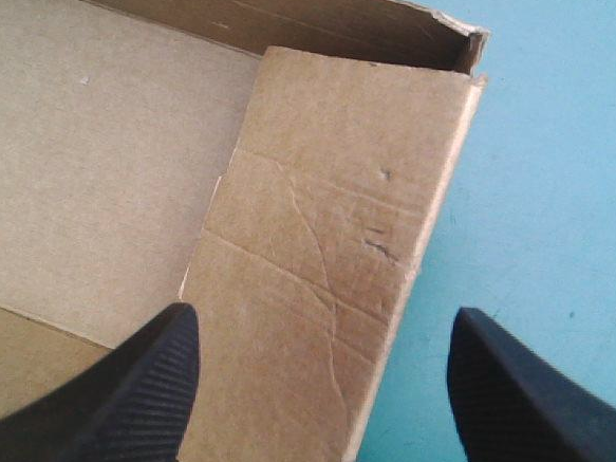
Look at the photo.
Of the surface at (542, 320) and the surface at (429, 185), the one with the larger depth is the surface at (542, 320).
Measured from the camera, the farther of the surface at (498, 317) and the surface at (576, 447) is the surface at (498, 317).
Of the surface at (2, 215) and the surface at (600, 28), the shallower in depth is the surface at (600, 28).
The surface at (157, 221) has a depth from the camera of 28 cm.
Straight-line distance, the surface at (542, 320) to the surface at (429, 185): 15 cm.
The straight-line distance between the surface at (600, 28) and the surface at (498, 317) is 15 cm.
